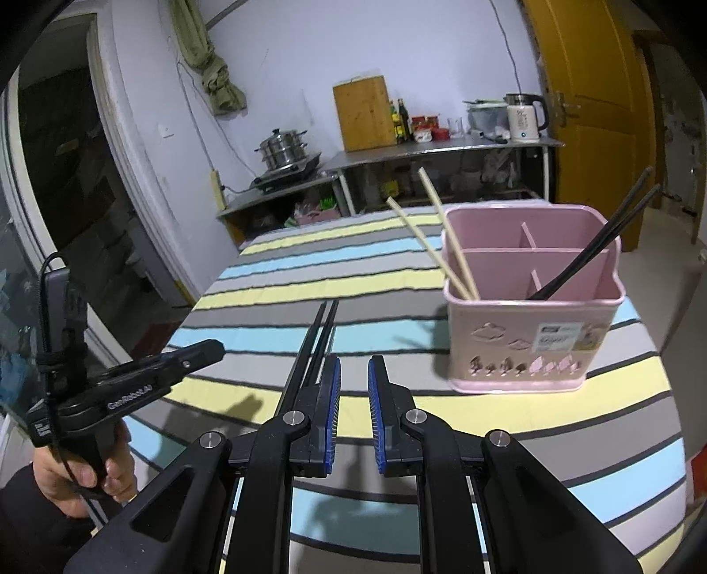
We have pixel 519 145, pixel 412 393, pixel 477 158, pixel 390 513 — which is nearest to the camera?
pixel 390 513

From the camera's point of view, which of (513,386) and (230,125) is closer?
(513,386)

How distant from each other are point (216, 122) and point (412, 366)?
5.963 feet

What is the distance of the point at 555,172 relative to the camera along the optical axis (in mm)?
1025

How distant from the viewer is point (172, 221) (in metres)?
1.13

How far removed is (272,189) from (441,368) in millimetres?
1337

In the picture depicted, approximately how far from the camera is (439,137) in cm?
124.1

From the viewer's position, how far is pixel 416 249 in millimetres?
446

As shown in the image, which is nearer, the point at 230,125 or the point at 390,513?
the point at 390,513

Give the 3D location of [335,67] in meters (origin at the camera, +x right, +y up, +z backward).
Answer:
(-0.095, 1.350, -1.179)

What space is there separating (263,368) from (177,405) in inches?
5.93

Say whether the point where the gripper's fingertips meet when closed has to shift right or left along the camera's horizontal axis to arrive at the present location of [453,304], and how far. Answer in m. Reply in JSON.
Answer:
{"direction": "right", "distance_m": 0.069}

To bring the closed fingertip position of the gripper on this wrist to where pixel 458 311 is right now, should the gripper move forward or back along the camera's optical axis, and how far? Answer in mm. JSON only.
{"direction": "forward", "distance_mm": 50}

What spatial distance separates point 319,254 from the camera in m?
0.53

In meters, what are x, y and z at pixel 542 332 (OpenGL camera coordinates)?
(0.139, -0.026, -0.161)

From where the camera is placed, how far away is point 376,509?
16.7cm

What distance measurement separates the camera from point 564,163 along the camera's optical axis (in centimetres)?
95.1

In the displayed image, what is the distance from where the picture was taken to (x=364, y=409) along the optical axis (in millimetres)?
248

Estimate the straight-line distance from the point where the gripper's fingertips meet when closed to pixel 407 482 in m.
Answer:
0.13

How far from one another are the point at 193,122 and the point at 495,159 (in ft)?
5.68

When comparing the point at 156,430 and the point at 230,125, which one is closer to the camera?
the point at 156,430

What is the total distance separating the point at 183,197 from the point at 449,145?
1.34 m

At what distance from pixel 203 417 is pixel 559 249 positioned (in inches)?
16.51

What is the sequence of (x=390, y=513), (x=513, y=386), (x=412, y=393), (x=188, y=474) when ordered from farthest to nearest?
(x=412, y=393) > (x=513, y=386) > (x=390, y=513) > (x=188, y=474)

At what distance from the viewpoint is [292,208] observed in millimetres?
1476

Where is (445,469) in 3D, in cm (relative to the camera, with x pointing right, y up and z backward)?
(2.4, -4.4, -5.5)

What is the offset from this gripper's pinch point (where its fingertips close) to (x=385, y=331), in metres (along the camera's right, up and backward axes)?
(0.040, -0.006, -0.192)
